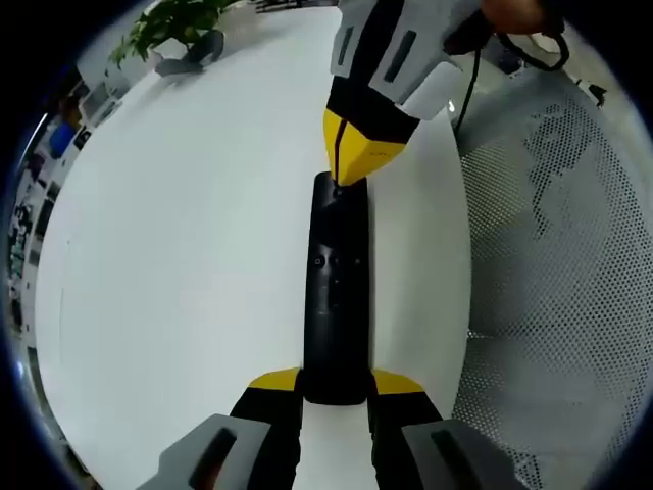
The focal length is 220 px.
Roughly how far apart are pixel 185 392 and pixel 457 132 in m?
0.36

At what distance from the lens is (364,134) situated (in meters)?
0.08

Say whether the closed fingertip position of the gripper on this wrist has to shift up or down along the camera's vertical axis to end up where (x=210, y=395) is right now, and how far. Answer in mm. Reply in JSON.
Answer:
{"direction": "down", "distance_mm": 49}

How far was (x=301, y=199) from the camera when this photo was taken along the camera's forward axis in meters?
0.15

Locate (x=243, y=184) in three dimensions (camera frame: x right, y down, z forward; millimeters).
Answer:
(-78, -65, 159)

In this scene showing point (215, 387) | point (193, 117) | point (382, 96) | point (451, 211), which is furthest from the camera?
point (193, 117)

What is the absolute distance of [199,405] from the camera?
0.11m

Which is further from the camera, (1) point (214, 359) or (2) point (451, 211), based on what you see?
(2) point (451, 211)

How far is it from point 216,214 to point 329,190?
95 mm

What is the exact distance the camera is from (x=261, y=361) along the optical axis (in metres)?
0.13

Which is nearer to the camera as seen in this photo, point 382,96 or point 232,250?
point 382,96

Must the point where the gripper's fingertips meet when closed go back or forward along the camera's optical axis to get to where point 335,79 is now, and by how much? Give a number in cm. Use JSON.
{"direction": "back", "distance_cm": 3.8}

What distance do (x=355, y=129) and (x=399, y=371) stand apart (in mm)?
141

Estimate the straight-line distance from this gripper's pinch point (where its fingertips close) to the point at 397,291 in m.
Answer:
0.05

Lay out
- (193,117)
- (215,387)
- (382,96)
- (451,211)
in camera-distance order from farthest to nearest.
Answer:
(193,117) > (451,211) > (215,387) > (382,96)

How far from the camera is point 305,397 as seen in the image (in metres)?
0.11

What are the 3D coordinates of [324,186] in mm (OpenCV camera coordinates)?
(-8, -50, 134)

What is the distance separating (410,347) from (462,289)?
5.6cm

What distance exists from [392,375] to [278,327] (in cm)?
7.7

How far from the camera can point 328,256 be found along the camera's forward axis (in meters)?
0.12

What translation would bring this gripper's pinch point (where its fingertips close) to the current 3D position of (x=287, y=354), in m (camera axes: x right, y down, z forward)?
(-0.030, 0.009, 0.003)

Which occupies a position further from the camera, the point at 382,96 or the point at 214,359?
the point at 214,359

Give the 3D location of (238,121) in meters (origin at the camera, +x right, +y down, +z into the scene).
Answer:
(-0.109, -0.155, 0.182)

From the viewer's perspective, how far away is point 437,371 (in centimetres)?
12.2

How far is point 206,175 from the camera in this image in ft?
0.54

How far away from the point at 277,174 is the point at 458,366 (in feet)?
0.66

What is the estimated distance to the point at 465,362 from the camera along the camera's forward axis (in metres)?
0.13
